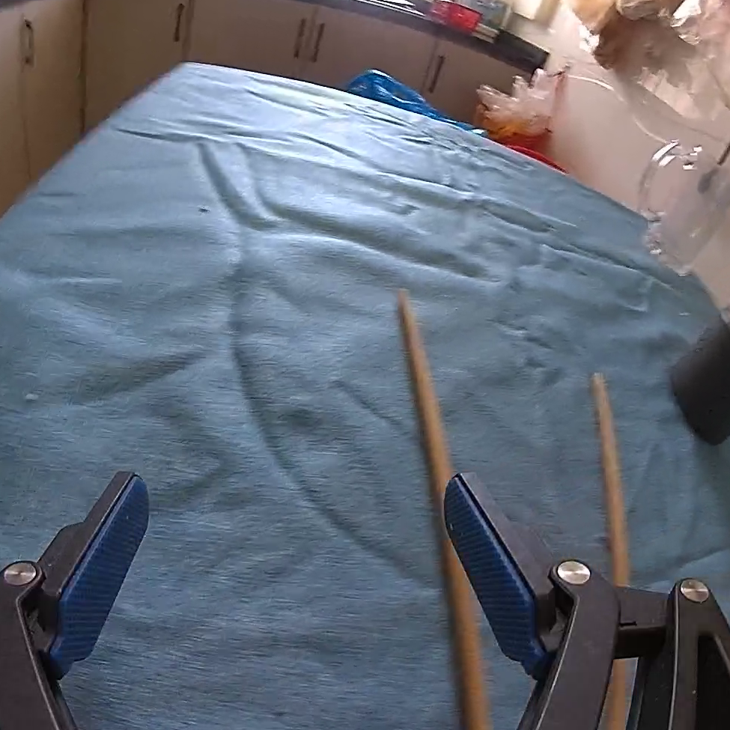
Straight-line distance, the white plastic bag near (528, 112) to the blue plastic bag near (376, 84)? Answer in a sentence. Measured in 3D, the distance from the white plastic bag near (528, 112) to the blue plastic bag near (376, 84) is 19.6 inches.
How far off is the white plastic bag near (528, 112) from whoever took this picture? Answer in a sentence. The distance from the camera to the white plastic bag near (528, 112) is 38.3 inches.
